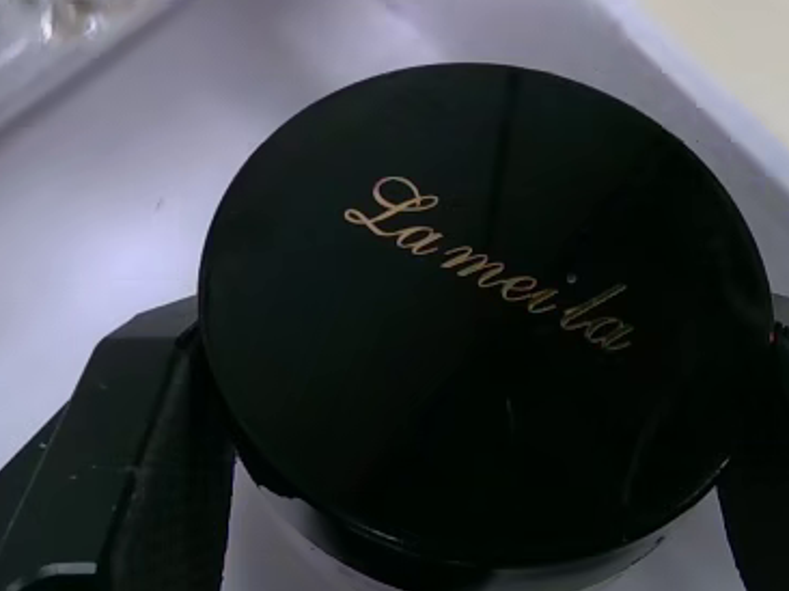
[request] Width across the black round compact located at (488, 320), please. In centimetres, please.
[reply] Around 5.1 centimeters.
